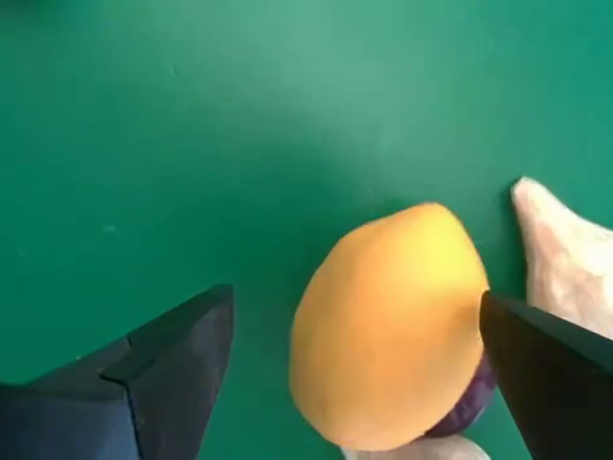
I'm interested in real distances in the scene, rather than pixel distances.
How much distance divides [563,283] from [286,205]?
0.318ft

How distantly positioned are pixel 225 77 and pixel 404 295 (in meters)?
0.094

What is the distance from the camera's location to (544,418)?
78mm

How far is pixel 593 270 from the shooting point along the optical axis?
0.408ft

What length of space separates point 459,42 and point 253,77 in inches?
2.82

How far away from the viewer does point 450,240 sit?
114 millimetres

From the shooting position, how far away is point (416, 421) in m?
0.109

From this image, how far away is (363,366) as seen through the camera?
105mm

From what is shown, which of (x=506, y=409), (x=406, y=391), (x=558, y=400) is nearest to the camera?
(x=558, y=400)

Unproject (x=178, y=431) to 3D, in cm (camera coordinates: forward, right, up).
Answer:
(7.6, -2.3, -3.6)

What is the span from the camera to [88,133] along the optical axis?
14.6cm

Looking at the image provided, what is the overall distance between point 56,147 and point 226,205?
0.202 feet

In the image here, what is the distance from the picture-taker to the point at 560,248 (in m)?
0.132

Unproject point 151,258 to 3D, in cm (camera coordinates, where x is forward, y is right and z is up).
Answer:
(15.4, -5.7, -1.1)

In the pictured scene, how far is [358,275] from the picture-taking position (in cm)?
11.0

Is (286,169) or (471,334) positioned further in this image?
(286,169)

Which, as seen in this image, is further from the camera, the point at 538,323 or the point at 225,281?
the point at 225,281
